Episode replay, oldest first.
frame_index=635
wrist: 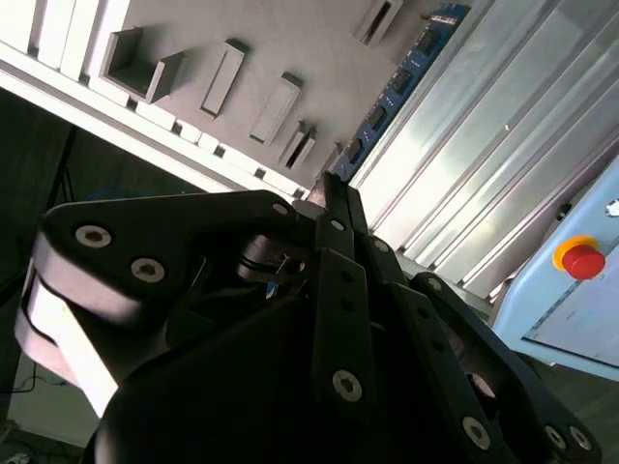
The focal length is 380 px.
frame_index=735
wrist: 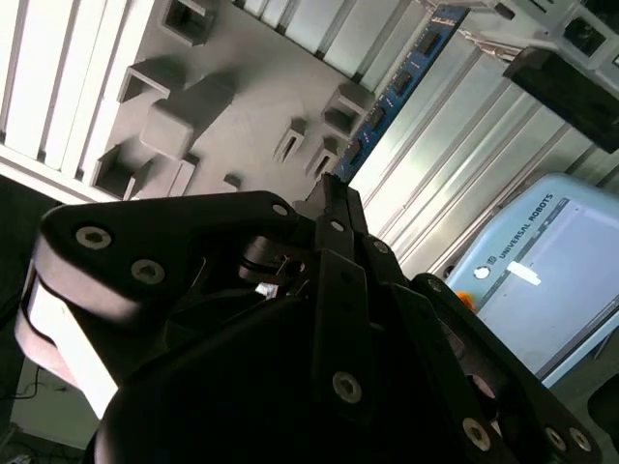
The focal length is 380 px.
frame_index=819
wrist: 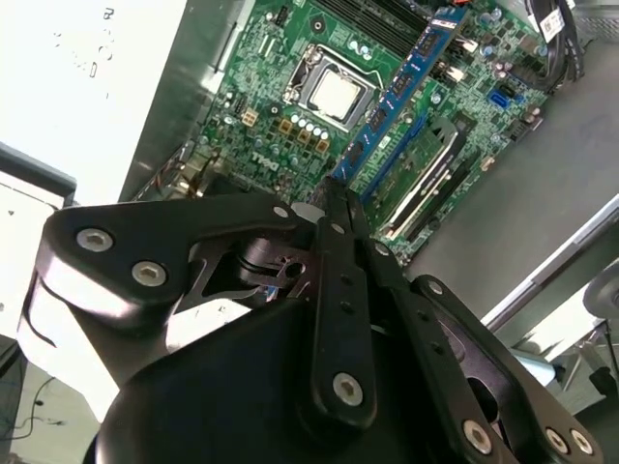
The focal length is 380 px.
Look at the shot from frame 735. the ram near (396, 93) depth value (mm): 165
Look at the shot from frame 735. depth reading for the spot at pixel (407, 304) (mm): 97
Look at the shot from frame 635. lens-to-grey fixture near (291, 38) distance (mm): 280
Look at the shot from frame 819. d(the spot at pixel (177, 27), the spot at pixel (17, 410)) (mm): 2296
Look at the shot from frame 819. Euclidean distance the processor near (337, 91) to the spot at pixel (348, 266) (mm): 246
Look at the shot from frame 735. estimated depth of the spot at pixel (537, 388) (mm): 94
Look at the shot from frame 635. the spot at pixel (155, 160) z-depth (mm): 340
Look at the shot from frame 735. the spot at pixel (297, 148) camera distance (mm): 378
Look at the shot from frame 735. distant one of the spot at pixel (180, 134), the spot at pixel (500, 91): spot at pixel (500, 91)
